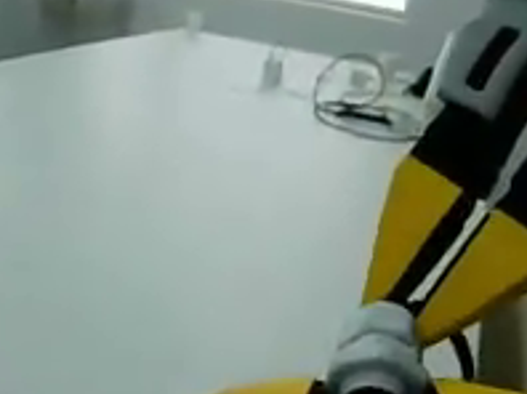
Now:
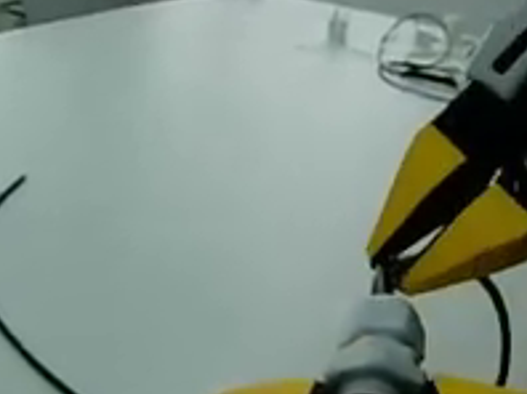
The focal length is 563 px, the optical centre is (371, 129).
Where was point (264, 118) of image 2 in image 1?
[202, 159]
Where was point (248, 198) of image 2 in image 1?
[188, 239]
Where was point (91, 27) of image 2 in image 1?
[31, 68]
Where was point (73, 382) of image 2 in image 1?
out of view
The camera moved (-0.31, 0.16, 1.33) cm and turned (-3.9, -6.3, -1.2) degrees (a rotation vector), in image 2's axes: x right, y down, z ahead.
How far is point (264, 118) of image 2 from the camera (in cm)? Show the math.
Match in image 1: (202, 159)
Lens distortion: small
Without the rotation = (202, 159) rotated by (3.9, 6.3, 1.2) degrees = (268, 118)
Shift in x = 268 − 264 = 4 px, too small to triangulate
Depth by eye ≈ 88.5 cm
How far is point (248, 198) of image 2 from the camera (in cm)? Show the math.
Match in image 1: (188, 239)
Lens distortion: too large to triangulate
Depth by eye ≈ 63.8 cm
